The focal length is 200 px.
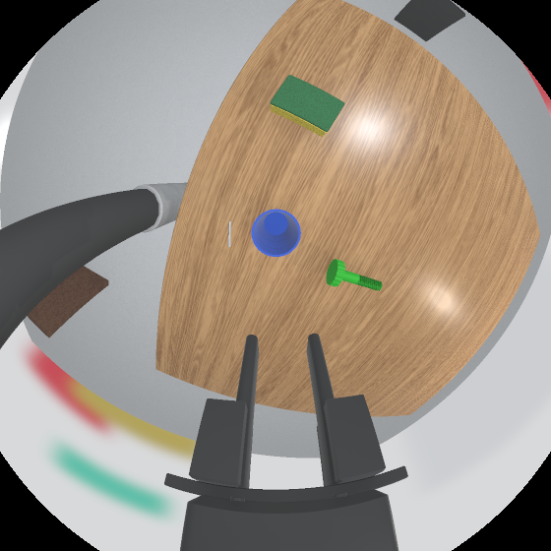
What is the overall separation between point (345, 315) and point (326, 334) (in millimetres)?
64

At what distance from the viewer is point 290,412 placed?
220.8cm

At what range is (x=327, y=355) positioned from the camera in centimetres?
47.2

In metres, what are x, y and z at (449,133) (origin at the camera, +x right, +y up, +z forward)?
(0.367, 0.301, 0.240)

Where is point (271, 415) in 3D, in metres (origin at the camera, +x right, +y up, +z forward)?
(-0.058, -1.850, 2.244)

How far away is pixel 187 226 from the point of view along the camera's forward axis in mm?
337

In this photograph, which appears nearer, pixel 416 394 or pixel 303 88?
pixel 303 88

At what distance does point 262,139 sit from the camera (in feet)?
0.91

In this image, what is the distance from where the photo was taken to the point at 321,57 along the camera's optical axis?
0.660 ft

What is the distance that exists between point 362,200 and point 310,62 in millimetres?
275

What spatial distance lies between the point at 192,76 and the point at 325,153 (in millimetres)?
1353

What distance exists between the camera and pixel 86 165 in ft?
3.17

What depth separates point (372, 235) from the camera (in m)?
0.34

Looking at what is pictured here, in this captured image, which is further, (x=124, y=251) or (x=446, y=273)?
(x=124, y=251)

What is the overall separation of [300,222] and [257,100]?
8.97 inches

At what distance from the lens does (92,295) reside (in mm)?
1199

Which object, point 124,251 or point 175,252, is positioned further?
point 124,251
